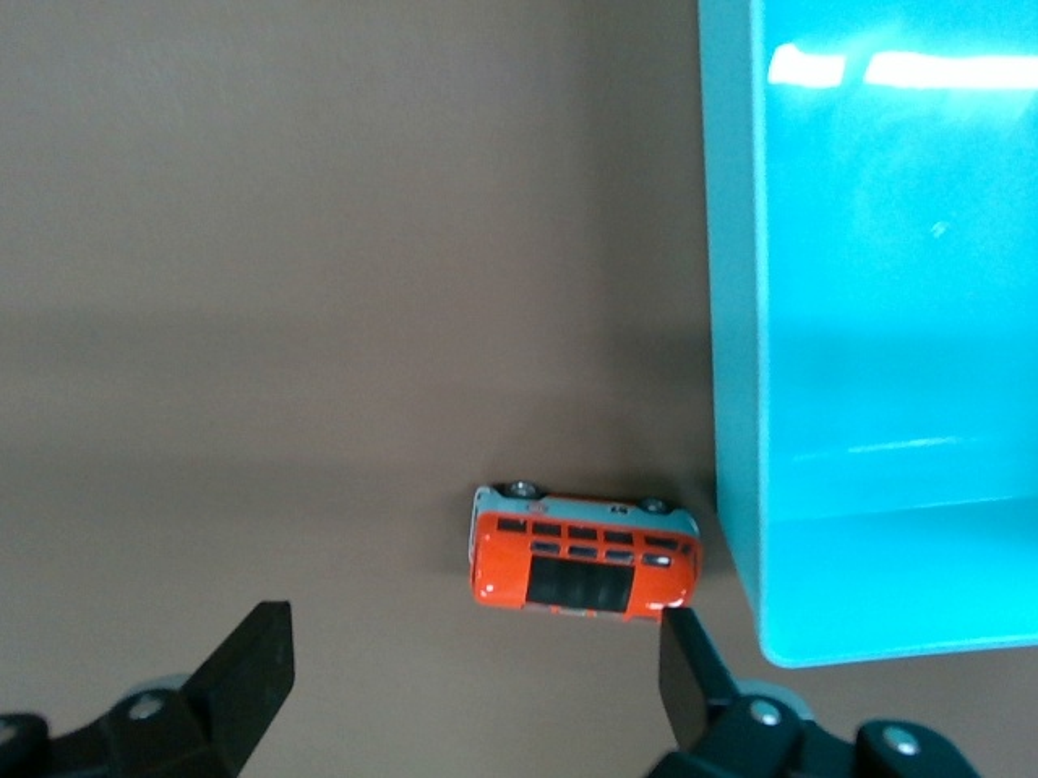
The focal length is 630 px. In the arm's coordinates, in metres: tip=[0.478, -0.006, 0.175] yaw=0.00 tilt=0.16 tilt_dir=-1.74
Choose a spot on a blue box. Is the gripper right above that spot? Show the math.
Blue box: at (873, 125)
Going straight down, the gripper lands at: (507, 412)
Error right in the picture ≈ 0.174 m
Error up in the picture ≈ 0.141 m
Picture right, in the arm's axes = (cos(yaw), sin(yaw)) = (cos(0.00), sin(0.00)) = (1.000, 0.000)
Picture up, in the arm's axes = (-sin(yaw), cos(yaw)) = (0.000, 1.000)
Move = error right × picture right + error up × picture up = 0.174 × (1.000, 0.000) + 0.141 × (0.000, 1.000) = (0.174, 0.141) m
New position = tip + move = (0.478, -0.006) + (0.174, 0.141) = (0.652, 0.135) m
Distance to move = √(0.174² + 0.141²) = 0.224 m
Lined up (within 0.02 m)? 0.224 ≥ 0.02, so no
